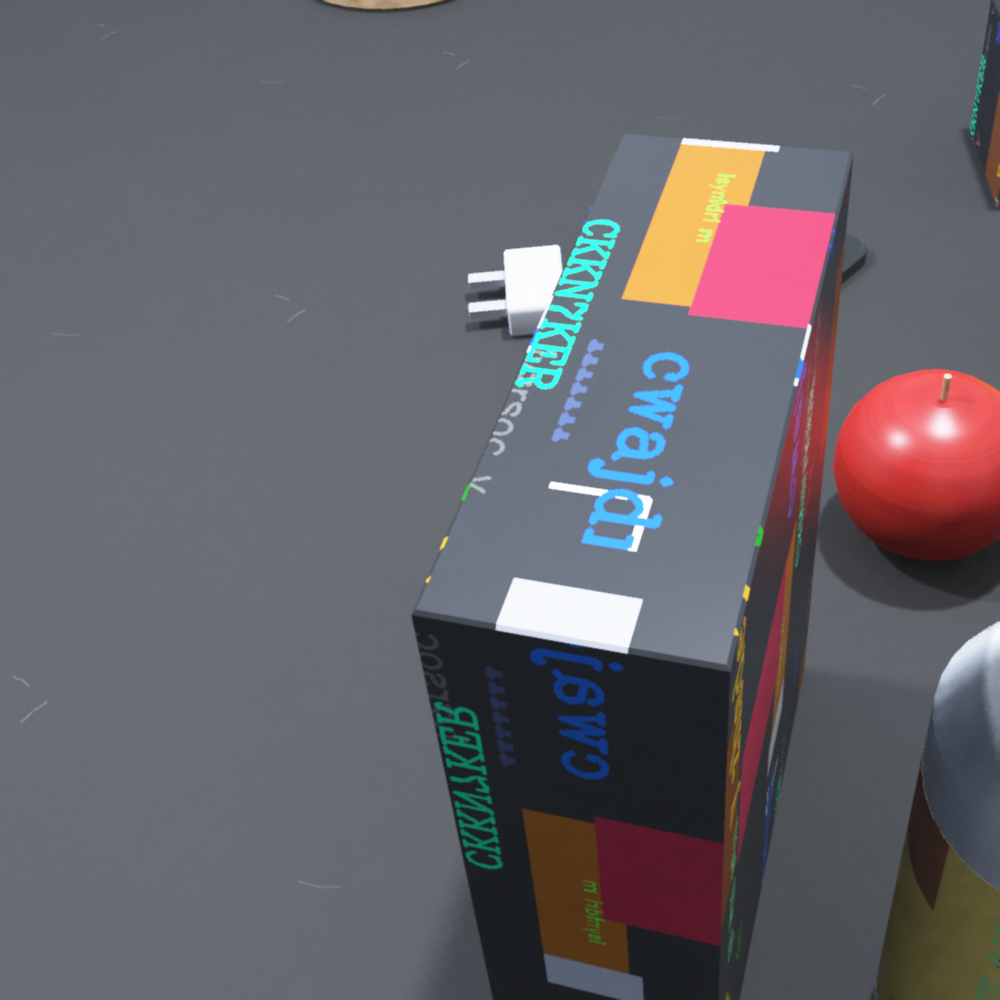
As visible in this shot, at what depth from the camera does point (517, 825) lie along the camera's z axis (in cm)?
30.6

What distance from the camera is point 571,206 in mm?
714

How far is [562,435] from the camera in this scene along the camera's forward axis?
0.956 ft

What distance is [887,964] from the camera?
38.3cm

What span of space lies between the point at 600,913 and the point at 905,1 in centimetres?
66.7

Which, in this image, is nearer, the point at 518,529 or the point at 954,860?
the point at 518,529

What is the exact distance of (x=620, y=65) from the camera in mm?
807

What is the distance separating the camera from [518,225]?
70.7 cm

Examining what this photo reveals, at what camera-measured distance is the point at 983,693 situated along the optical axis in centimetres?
29.8

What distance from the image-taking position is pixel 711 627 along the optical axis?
9.96 inches

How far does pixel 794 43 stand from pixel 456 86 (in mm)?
192

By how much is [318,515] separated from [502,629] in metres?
0.33

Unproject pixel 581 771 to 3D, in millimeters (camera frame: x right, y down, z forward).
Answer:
(16, 54, 283)

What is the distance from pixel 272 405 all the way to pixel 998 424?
0.997 feet

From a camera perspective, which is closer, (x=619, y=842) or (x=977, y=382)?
(x=619, y=842)

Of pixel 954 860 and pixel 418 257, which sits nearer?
pixel 954 860

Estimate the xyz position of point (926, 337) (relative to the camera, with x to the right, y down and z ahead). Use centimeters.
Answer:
(18.5, -7.0, 62.0)
